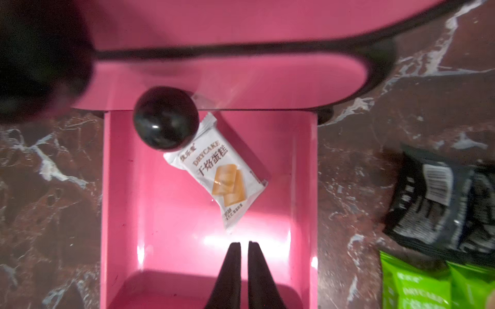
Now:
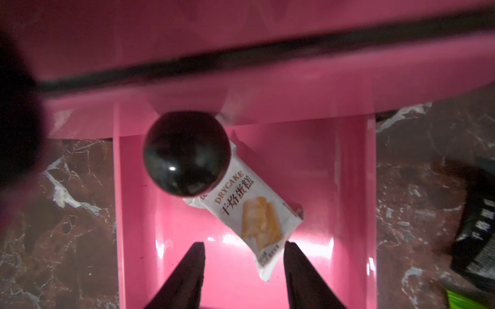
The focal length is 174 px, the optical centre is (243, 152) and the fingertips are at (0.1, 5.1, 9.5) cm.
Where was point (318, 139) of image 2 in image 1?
[282, 126]
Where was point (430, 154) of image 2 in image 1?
[372, 142]
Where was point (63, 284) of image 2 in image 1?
[42, 255]
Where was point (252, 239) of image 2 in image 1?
[221, 197]
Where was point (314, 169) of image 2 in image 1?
[278, 149]
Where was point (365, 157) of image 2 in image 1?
[311, 138]
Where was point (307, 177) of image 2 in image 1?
[272, 154]
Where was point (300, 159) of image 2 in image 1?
[267, 139]
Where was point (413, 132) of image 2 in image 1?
[360, 125]
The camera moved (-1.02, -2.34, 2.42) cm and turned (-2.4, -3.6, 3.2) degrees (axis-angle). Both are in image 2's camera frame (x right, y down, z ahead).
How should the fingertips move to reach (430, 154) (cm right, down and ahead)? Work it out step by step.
Match in image 1: (372, 142)
Lens distortion: small
Corrected for the turn = (372, 142) rotated by (2.4, 3.6, -3.2) degrees = (389, 126)
Shift in x = 389 - 430 = -41 px
Pixels from centre = 389 - 243 = 146 px
Depth = (focal length × move right - pixels from centre × move ahead) / shift = (174 × (-1.02) - 146 × 2.42) / (-41) = (-177.48 - 353.32) / (-41) = -530.8 / (-41) = 12.9 cm
Right of the camera = (x - centre x) × depth / focal length = (430 - 243) × 12.9 / 174 = 13.9 cm
Down from the camera = (y - centre y) × depth / focal length = (154 - 152) × 12.9 / 174 = 0.1 cm
Offset = (right, down, depth) - fingertips = (13.9, 0.1, 12.9) - (0.1, 5.1, 9.5) = (13.8, -5.0, 3.4) cm
Between the fingers? no
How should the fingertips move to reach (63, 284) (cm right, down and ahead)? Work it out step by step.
Match in image 1: (42, 255)
Lens distortion: small
Corrected for the turn = (42, 255) rotated by (2.4, 3.6, -3.2) degrees = (75, 249)
Shift in y = 249 - 284 = -35 px
Pixels from centre = 249 - 152 = 97 px
Depth = (focal length × move down - pixels from centre × move ahead) / shift = (174 × (-2.34) - 97 × 2.42) / (-35) = (-407.16 - 234.74) / (-35) = -641.9 / (-35) = 18.3 cm
Right of the camera ≈ -19.0 cm
Down from the camera ≈ 13.1 cm
Offset = (right, down, depth) - fingertips = (-19.0, 13.1, 18.3) - (0.1, 5.1, 9.5) = (-19.1, 8.0, 8.8) cm
Between the fingers? no
